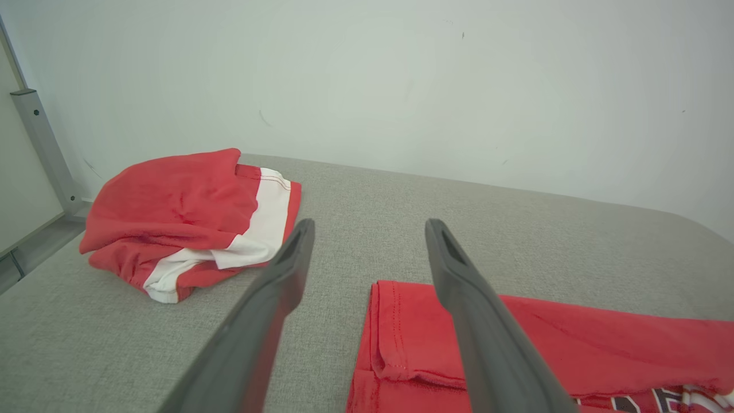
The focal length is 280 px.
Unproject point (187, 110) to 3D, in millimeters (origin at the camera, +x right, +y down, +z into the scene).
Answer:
(-383, -186, 595)

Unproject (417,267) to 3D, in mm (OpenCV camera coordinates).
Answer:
(51, 69, 270)

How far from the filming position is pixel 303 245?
0.090 meters

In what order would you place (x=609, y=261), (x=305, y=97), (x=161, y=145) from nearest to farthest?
(x=609, y=261)
(x=305, y=97)
(x=161, y=145)

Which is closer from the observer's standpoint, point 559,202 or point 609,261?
point 609,261

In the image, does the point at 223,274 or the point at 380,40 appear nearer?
the point at 223,274

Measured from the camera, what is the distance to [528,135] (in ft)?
2.009

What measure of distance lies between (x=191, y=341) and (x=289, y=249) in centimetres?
16.4

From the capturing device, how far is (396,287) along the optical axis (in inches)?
9.11

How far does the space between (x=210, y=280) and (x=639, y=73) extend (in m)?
0.829

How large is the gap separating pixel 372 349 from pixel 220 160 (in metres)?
0.239

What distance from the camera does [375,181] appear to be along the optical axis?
42.6cm

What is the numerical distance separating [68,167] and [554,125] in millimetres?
1155

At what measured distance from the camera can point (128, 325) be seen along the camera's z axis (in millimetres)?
195

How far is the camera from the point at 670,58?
20.90 inches

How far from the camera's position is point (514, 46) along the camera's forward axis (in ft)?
1.741

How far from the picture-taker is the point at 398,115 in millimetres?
596

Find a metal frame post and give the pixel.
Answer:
(46, 149)
